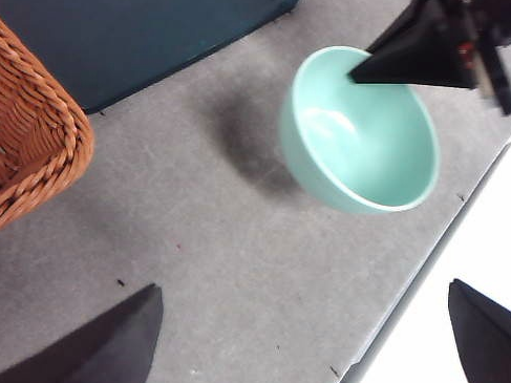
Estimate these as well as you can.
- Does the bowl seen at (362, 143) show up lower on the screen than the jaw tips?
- Nope.
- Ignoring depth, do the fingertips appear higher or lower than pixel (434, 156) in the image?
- The fingertips are lower in the image.
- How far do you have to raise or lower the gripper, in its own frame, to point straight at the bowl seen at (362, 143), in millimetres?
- It's 35 mm down in the gripper's frame.
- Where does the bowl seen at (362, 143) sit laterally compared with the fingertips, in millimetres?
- 44 mm to the right or so.
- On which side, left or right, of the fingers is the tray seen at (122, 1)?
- It's left for the tray seen at (122, 1).
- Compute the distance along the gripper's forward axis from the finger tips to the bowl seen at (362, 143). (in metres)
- 0.263 m in the pointing direction.
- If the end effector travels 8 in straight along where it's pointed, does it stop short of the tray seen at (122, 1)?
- yep
